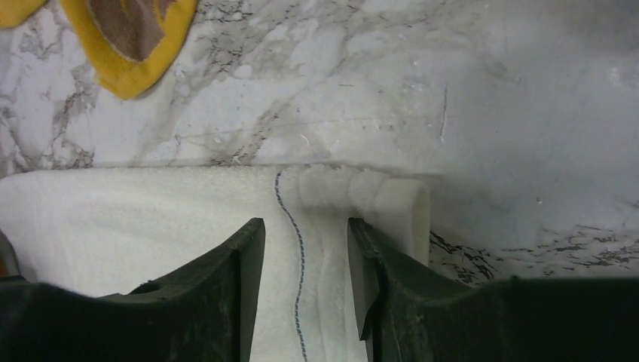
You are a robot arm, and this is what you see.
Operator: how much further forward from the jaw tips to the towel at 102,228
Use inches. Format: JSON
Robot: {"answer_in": 3.3}
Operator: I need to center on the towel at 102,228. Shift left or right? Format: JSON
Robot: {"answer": "left"}
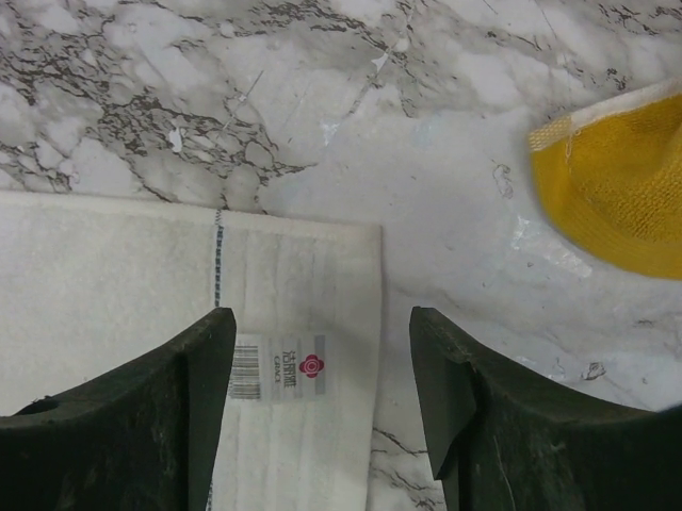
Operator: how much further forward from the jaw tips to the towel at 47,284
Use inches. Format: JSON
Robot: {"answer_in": 1.7}
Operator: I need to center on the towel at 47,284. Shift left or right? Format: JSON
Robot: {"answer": "left"}
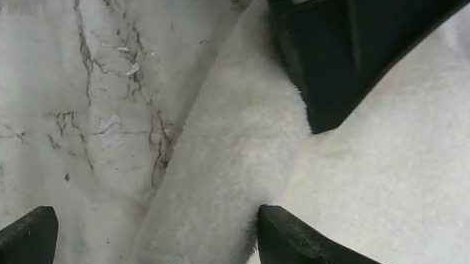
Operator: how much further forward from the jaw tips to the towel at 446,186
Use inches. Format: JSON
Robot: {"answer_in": 1.5}
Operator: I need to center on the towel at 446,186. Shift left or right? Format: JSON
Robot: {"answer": "right"}
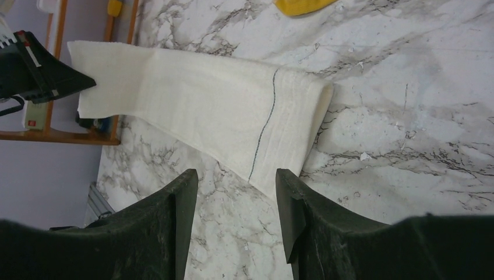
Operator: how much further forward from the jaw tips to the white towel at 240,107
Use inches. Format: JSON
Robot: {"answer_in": 7.3}
